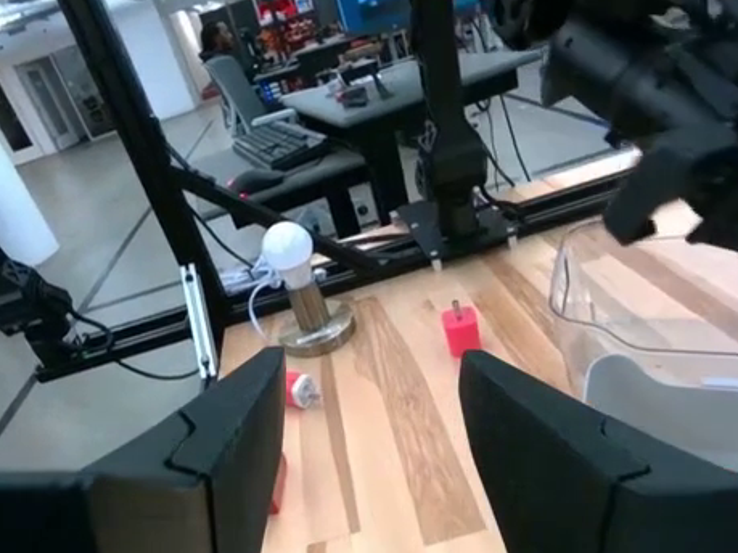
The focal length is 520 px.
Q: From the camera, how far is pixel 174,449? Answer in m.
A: I'd estimate 0.061 m.
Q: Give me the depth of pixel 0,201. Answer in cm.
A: The depth is 361.7 cm.
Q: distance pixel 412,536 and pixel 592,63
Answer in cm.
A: My estimate is 33.7 cm.
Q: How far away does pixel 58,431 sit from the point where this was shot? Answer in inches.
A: It's roughly 83.5 in from the lens.
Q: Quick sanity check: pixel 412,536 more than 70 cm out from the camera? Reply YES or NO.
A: NO
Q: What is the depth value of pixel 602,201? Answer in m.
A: 0.749 m, roughly.
